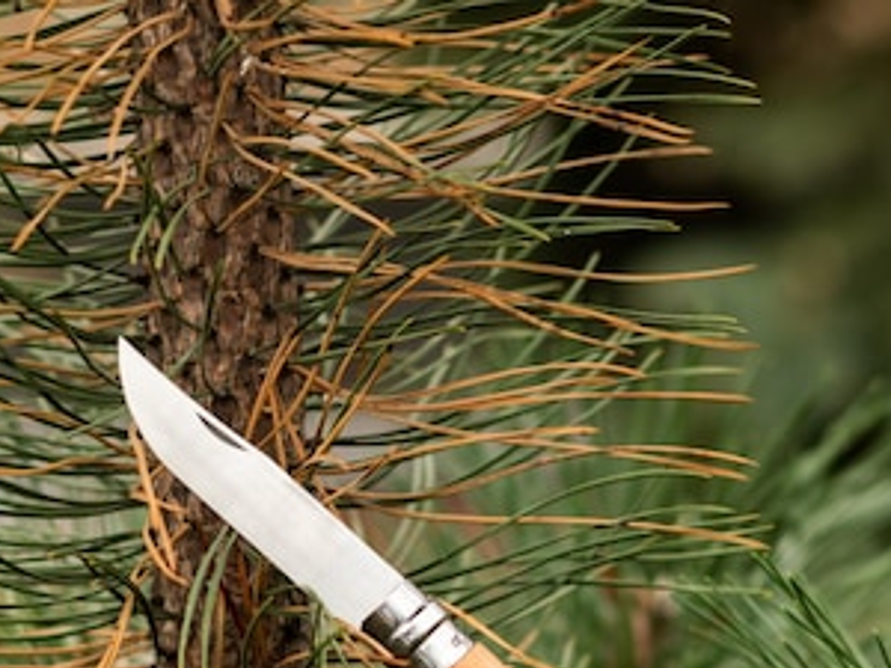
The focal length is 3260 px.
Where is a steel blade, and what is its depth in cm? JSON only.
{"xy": [256, 494], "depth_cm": 77.9}
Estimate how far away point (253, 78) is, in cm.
82.9
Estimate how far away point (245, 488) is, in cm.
77.9
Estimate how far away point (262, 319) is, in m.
0.839
